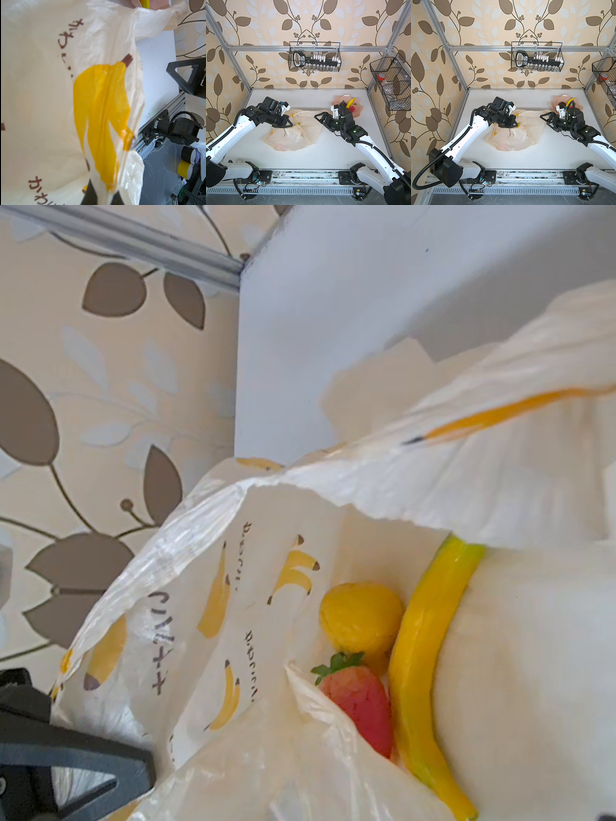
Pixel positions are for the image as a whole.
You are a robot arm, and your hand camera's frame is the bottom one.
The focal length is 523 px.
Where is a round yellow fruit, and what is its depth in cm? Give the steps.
Location: (360, 616)
Opposite edges: (352, 652), (368, 581)
Size in the image = √((368 − 352)² + (652 − 581)²) = 73 px
Actual size ≈ 5.4 cm
Depth = focal length × actual size ÷ size in the image = 523 × 5.4 ÷ 73 = 38.7 cm
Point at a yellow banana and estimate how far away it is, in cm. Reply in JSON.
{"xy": [430, 659], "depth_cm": 37.7}
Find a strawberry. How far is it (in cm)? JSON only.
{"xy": [361, 702], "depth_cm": 37.2}
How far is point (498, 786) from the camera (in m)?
0.332
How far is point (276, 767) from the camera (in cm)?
22.5
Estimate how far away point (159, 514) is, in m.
0.777
